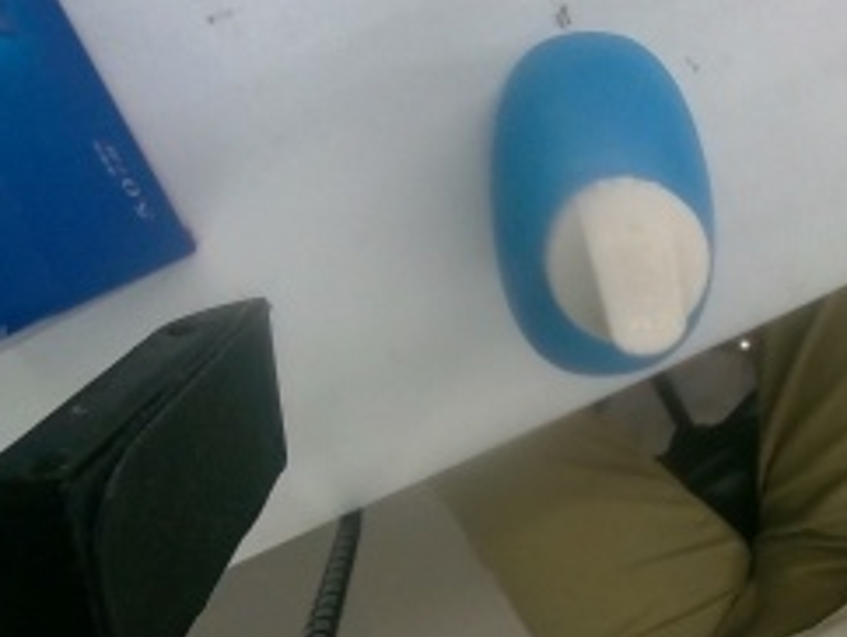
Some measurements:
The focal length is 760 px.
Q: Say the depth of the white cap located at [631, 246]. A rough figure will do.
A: It's 14 cm away.
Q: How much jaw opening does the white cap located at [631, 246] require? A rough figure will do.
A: It measures about 3 cm.
